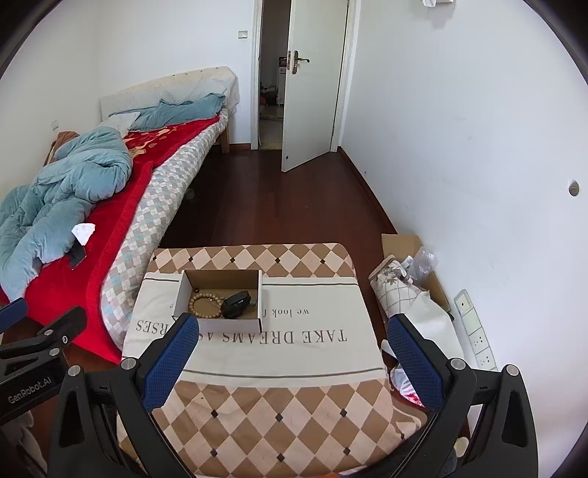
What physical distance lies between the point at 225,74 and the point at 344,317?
7.174ft

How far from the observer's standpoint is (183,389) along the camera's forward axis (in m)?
0.347

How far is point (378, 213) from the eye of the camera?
1.536 m

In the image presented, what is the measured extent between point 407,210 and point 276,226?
797 millimetres

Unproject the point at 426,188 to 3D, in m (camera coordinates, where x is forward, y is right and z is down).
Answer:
(0.979, 0.678, -0.310)

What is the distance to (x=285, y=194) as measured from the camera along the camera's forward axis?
1652 millimetres

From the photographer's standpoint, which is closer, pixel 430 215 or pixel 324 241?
pixel 430 215

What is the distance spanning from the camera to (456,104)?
0.644 meters

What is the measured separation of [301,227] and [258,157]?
1125 millimetres

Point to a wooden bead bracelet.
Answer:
(204, 305)

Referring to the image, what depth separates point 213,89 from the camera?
1608 mm

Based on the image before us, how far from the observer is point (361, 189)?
180.2 cm

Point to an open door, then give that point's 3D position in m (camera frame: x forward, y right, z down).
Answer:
(312, 85), at (1.516, 0.166, -1.366)

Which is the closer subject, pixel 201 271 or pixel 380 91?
pixel 201 271

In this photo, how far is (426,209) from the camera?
3.265 feet

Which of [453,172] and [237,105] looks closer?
[453,172]

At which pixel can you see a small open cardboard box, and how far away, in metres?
(221,324), 0.410 metres

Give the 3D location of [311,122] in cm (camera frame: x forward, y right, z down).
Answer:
(180.0, 16.2, -113.4)

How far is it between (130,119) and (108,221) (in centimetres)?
172.2

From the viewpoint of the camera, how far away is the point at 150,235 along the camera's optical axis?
645 millimetres
